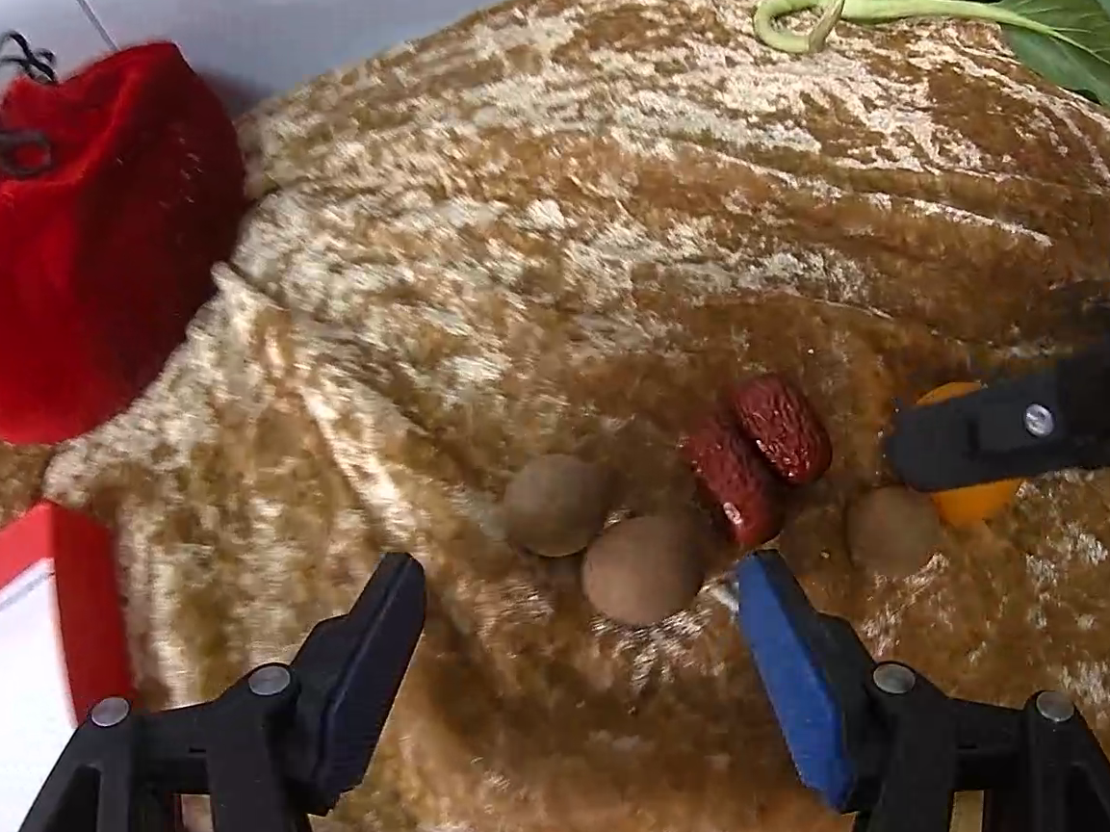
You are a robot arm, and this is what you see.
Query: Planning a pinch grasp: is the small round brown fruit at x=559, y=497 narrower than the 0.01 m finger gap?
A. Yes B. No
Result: B. No
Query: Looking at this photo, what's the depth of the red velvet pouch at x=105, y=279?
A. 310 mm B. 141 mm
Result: B. 141 mm
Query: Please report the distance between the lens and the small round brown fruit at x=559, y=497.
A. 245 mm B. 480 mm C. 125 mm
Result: C. 125 mm
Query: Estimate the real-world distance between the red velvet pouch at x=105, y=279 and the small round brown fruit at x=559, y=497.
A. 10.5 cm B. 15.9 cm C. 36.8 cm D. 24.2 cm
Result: B. 15.9 cm
